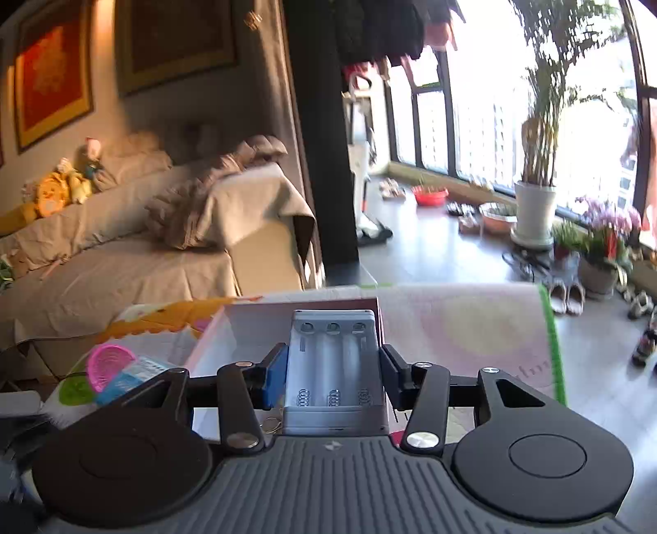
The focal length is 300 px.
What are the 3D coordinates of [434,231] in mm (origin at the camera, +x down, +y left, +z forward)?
(-328, -742, 2096)

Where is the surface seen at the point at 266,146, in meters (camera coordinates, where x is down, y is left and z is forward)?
(-0.488, 0.240, 1.061)

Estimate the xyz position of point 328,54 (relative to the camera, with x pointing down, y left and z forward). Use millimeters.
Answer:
(-1048, 12, 1165)

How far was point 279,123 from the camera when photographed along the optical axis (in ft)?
3.597

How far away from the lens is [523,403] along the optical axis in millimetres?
69

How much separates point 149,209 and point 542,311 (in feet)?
4.433

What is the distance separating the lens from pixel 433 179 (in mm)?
2981

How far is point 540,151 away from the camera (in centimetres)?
139.6

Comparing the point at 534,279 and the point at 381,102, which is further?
the point at 381,102

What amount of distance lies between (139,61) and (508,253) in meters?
2.487

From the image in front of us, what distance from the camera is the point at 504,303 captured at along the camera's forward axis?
36.9 centimetres

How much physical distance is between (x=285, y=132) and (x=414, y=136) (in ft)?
8.943

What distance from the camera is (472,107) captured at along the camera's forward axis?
2274mm

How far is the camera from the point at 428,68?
2.455m

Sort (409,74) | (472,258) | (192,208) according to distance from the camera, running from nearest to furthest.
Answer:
(192,208) → (472,258) → (409,74)

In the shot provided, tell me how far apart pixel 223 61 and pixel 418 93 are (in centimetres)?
244.0

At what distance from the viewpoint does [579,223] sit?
1.363 meters

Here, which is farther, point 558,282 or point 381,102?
point 381,102

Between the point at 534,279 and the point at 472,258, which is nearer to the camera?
the point at 534,279

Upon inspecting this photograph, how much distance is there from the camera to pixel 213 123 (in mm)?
1409

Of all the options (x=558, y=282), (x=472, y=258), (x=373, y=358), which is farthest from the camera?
(x=472, y=258)

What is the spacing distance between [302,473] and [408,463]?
0.065 feet

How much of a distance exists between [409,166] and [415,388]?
12.275 feet
